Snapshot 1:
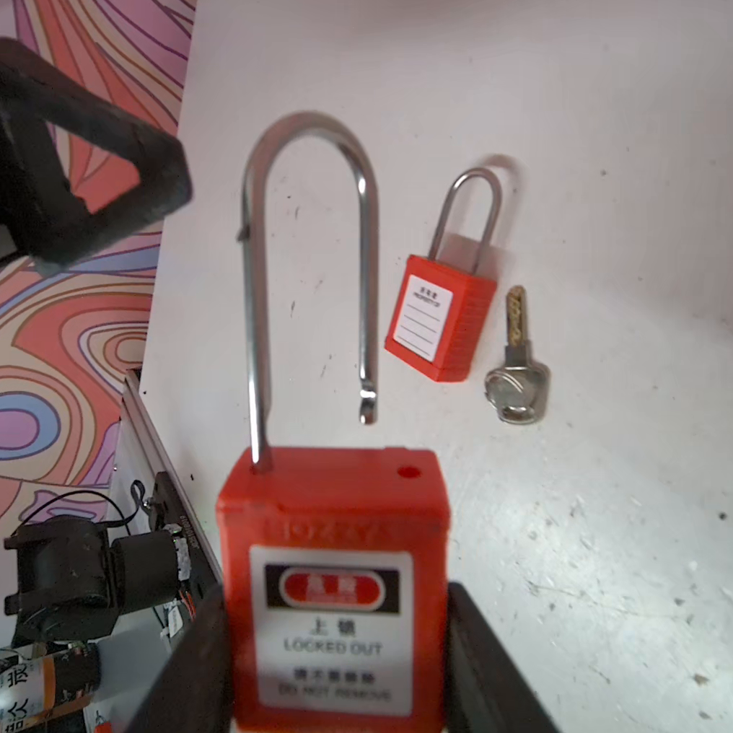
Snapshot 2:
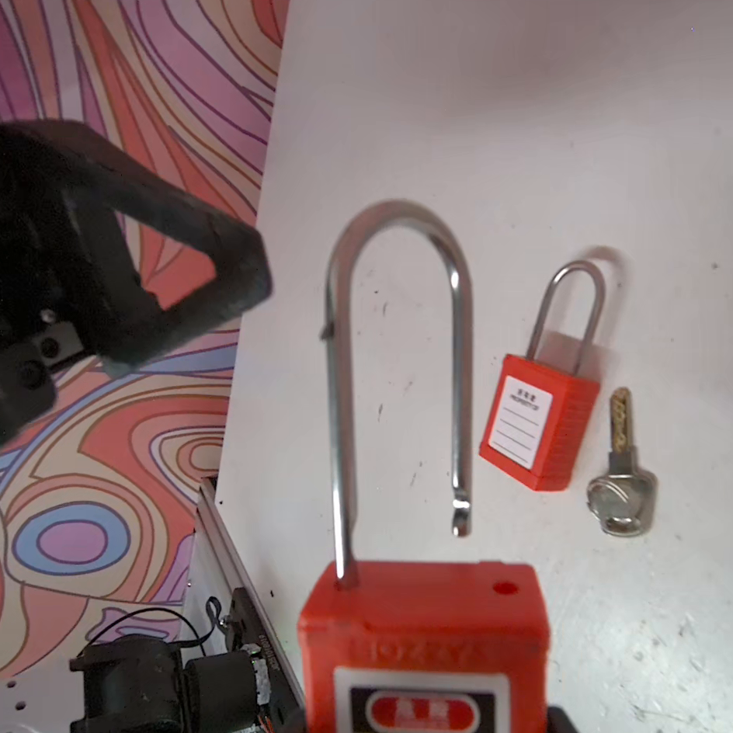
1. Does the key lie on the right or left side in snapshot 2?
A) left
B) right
B)
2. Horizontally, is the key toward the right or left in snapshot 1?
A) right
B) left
A)
